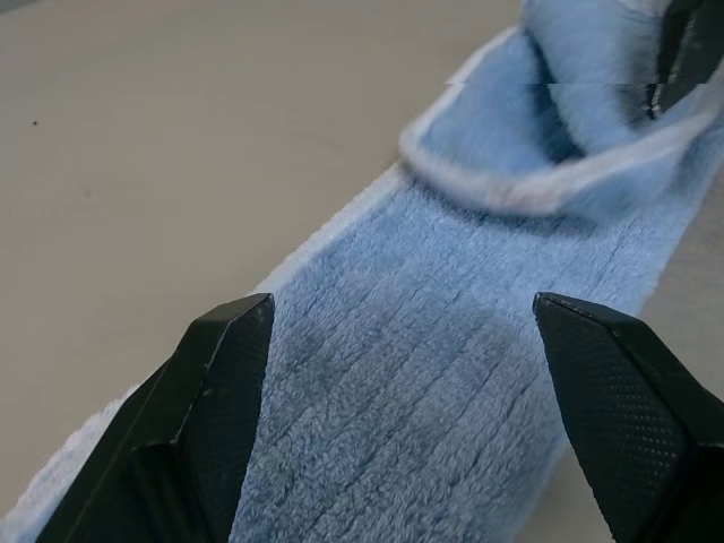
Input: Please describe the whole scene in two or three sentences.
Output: A fluffy light blue cloth with a ribbed texture and whitish edges extends diagonally across a plain greyish-beige surface. Its far end, at the upper right, is lifted and folded over, and a dark object is touching it there. Two black gripper fingers with textured inner faces enter from the lower left and lower right.
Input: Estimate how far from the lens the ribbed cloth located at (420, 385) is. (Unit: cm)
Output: 12.1
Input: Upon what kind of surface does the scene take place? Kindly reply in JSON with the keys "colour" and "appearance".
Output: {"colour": "greyish beige", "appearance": "plain and smooth"}
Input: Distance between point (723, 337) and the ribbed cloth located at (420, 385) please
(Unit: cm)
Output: 10.1
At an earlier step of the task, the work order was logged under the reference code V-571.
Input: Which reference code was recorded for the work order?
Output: The work order was recorded under the reference code V-571.
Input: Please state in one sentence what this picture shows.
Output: The picture shows a light blue, ribbed towel with pale edges, partly folded over on a plain surface, with dark gripper fingers in the foreground.
